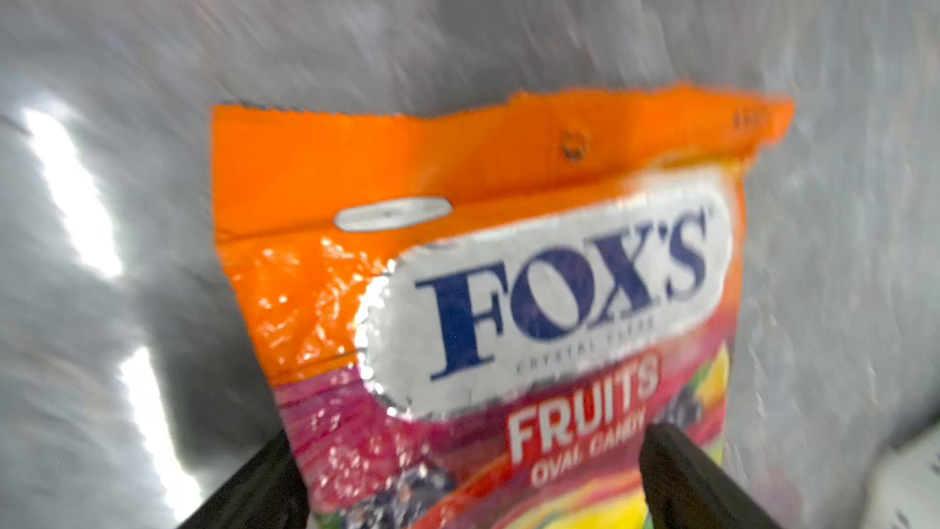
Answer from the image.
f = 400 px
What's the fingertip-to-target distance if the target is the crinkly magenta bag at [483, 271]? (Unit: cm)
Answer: About 4.5cm
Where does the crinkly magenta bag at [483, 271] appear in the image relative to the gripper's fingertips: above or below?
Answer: Above
